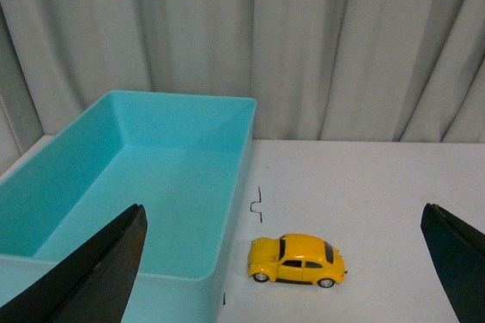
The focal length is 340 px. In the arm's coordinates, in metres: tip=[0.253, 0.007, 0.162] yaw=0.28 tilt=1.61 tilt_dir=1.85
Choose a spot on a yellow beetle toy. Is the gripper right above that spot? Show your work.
Yellow beetle toy: pixel (299, 259)
Where the gripper would land: below the picture
Offset right in the picture ≈ 0.051 m
Offset up in the picture ≈ 0.175 m
Picture right, in the arm's axes = (cos(yaw), sin(yaw)) = (cos(0.28), sin(0.28)) = (0.961, 0.276)
Picture up, in the arm's axes = (-sin(yaw), cos(yaw)) = (-0.276, 0.961)
Move = offset right · picture right + offset up · picture up = 0.051 · (0.961, 0.276) + 0.175 · (-0.276, 0.961) = (0.001, 0.182) m
Target = tip + move = (0.253, 0.007) + (0.001, 0.182) = (0.254, 0.189) m
Length of the move = √(0.001² + 0.182²) = 0.182 m
Lined up (within 0.02 m)? 0.182 ≥ 0.02, so no
